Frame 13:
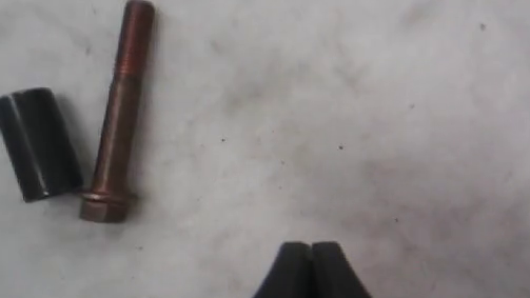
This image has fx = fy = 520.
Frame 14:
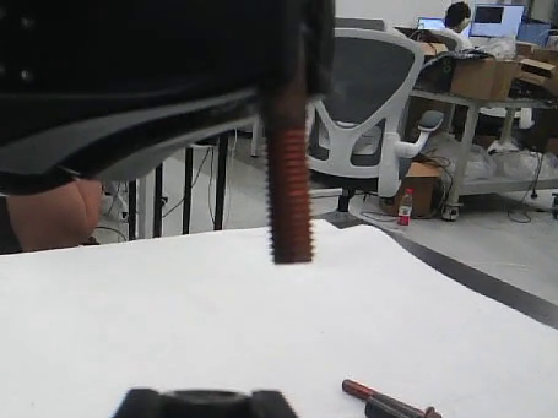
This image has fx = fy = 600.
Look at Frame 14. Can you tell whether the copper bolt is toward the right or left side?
right
